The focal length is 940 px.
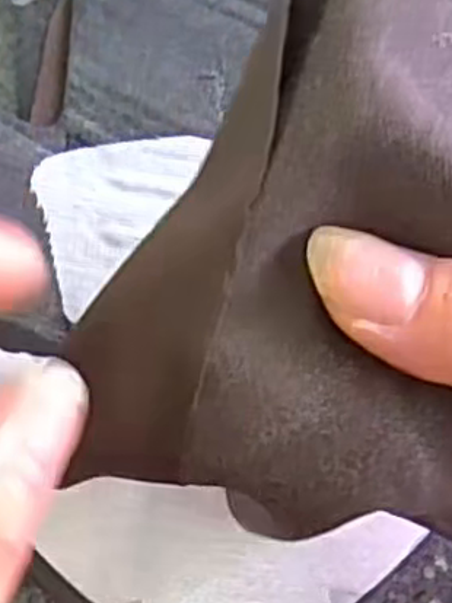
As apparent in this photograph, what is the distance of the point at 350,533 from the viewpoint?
253 mm

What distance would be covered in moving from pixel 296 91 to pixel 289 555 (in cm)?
13.5

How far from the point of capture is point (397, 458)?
0.535 ft

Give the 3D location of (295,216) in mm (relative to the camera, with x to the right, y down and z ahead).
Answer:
(12, -14, 163)

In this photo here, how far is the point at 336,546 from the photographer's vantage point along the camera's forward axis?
9.90 inches

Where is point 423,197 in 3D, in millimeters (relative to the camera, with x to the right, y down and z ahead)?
(32, -16, 159)

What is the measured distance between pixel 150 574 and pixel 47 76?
0.438 feet

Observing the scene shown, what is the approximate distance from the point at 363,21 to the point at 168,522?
0.138 m

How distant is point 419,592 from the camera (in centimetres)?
26.2

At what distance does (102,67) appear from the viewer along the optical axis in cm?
25.0

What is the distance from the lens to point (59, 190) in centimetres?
24.7

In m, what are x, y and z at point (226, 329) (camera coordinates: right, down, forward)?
(0.000, 0.005, 0.166)

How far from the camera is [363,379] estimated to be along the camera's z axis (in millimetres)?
167

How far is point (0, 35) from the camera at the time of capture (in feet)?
0.838

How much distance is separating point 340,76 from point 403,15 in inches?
0.60

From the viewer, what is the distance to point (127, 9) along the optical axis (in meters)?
0.253

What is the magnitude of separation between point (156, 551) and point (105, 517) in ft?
0.054
